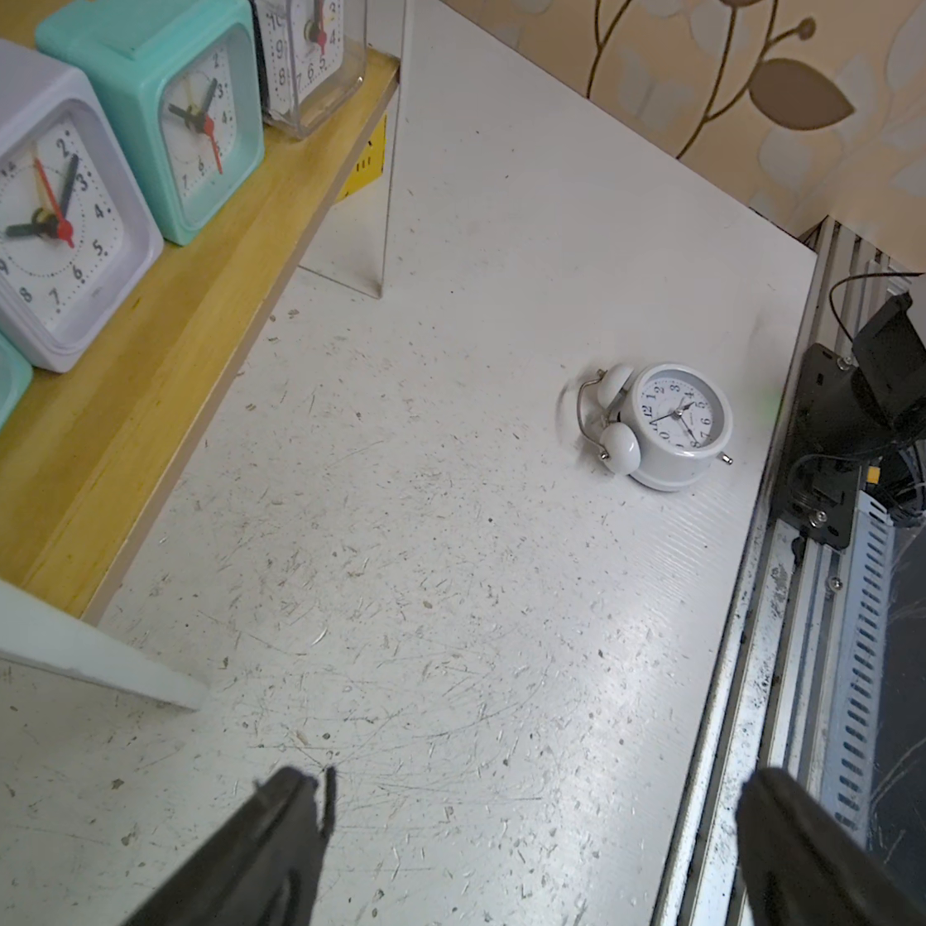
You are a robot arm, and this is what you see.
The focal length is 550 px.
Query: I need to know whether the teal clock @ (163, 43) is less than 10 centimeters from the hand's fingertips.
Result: no
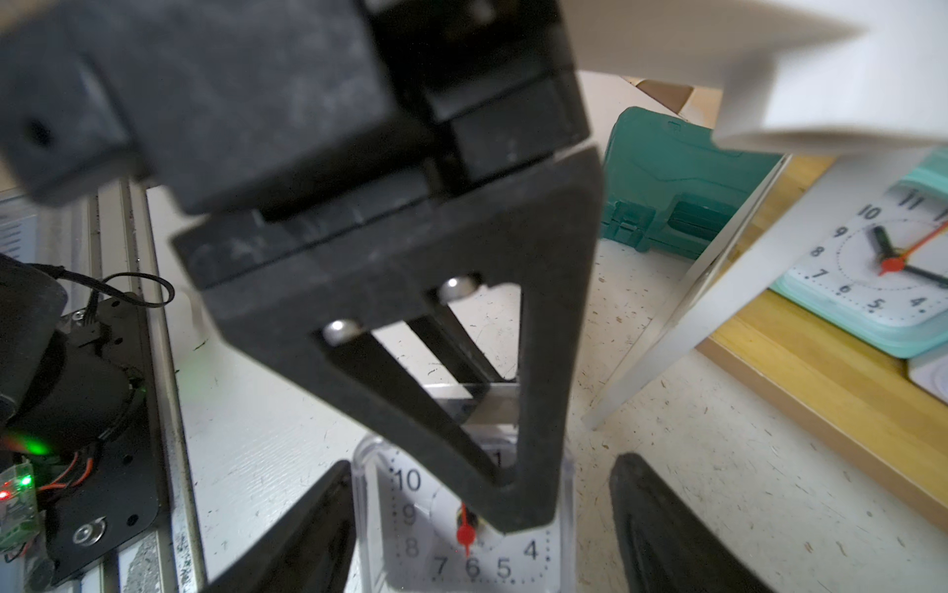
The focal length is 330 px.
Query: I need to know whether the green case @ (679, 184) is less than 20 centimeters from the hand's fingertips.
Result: no
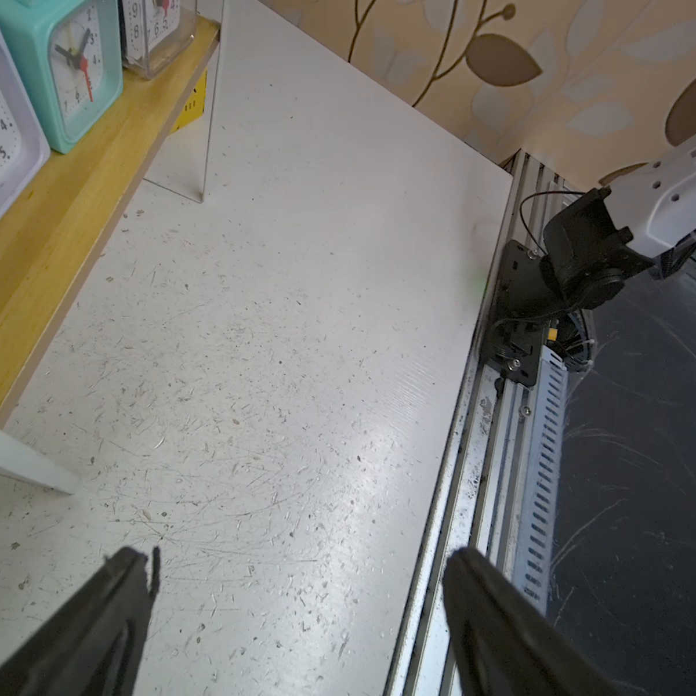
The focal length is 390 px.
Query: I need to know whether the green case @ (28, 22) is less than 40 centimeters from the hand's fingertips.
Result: yes
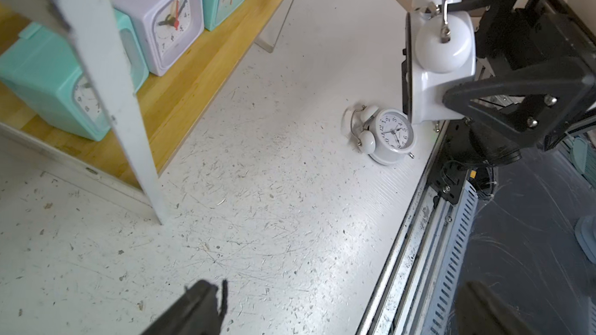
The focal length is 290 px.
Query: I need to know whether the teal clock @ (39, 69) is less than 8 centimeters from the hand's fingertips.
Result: no
